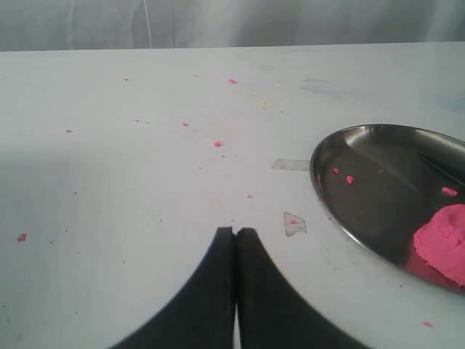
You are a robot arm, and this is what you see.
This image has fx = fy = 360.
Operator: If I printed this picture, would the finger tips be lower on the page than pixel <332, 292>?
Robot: No.
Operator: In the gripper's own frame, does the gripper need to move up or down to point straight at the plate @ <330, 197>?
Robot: Down.
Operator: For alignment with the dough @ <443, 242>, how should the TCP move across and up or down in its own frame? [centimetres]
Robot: Right: 17.7 centimetres, then down: 10.2 centimetres.
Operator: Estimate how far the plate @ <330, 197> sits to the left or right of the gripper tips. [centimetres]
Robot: Right: 10.1 centimetres.
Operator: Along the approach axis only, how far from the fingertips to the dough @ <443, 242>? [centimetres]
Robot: 16.1 centimetres.
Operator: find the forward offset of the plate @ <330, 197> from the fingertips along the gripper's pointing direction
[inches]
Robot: 9.2 inches.
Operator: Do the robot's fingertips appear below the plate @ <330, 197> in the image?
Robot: Yes.
